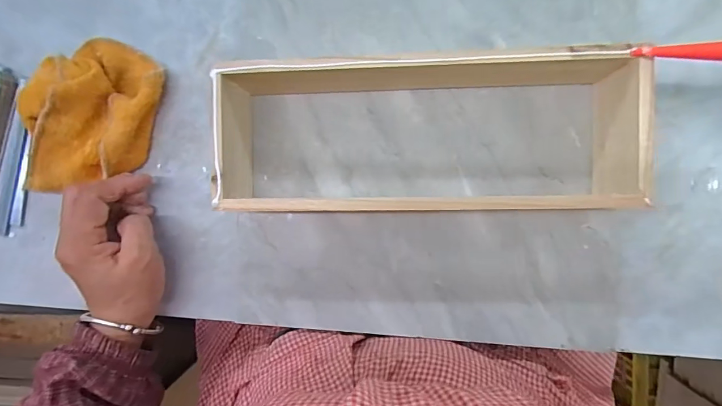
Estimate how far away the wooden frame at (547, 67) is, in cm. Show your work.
Edge pixels: (213, 131), (653, 125)
Physical span ≈ 31.3 cm
Span in pixels = √((653 - 213)² + (131 - 125)²) = 440 px
Focal length ≈ 380 px
Depth = focal length · physical span / span in pixels = 380 · 31.3 / 440 = 27.0 cm
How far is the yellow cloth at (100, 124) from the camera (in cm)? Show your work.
Edge pixels: (91, 39), (91, 180)
Physical span ≈ 11.5 cm
Span in pixels = 180 - 39 = 141 px
Depth = focal length · physical span / span in pixels = 380 · 11.5 / 141 = 31.0 cm
